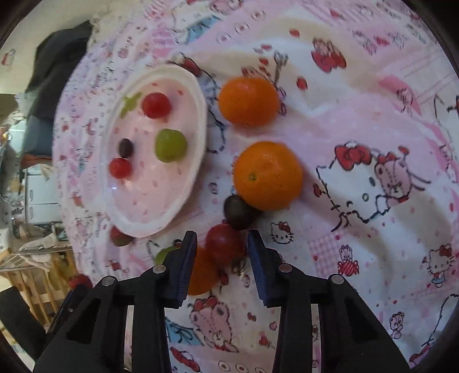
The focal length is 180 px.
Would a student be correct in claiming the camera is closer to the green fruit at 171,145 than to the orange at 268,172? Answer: no
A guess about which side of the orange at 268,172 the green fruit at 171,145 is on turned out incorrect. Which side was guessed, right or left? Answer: right
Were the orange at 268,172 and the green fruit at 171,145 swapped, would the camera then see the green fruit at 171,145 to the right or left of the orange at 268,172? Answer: right
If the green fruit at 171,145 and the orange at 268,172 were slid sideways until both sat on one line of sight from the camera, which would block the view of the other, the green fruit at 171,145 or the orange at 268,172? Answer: the orange
